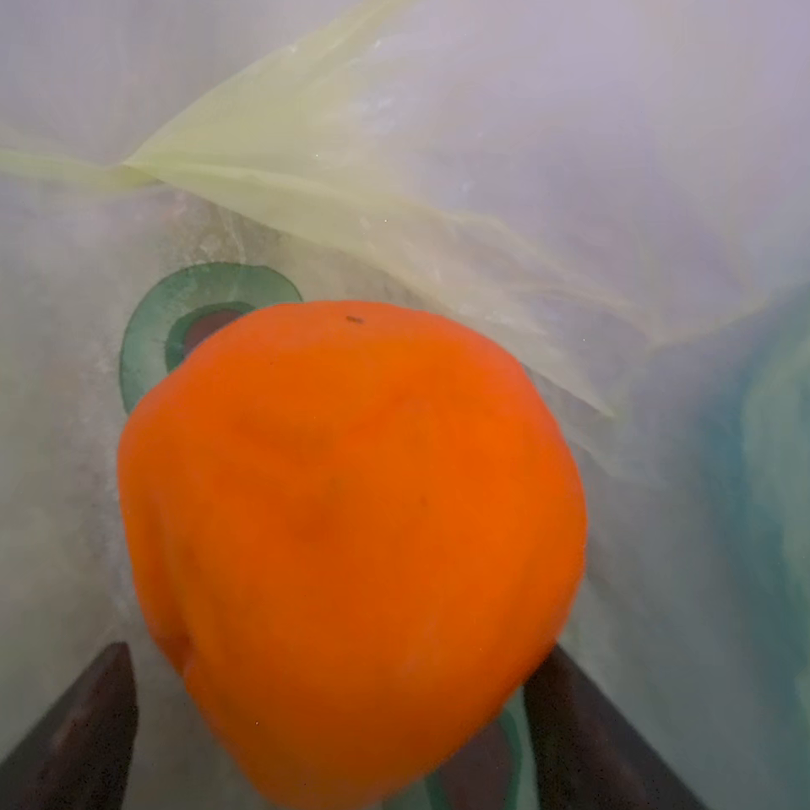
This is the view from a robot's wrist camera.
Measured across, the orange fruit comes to 6.8cm.
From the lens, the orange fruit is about 7.4cm away.
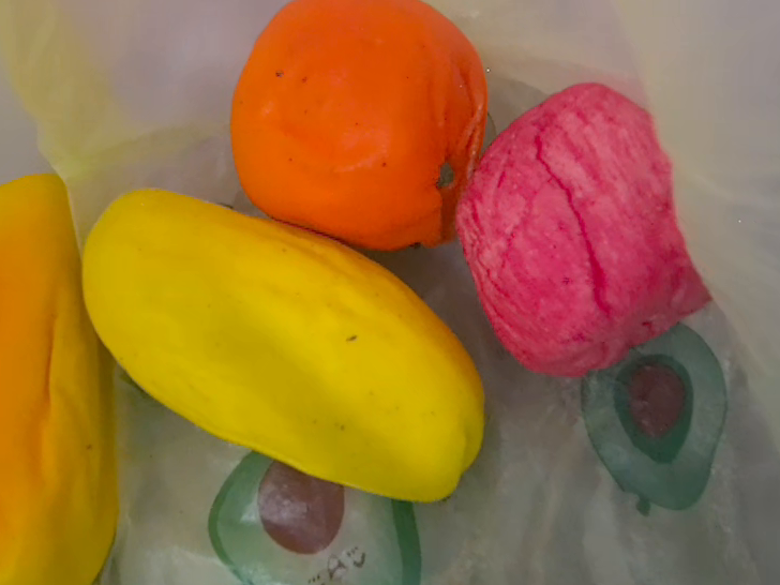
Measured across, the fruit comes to 5.5cm.
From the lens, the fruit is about 17.9cm away.
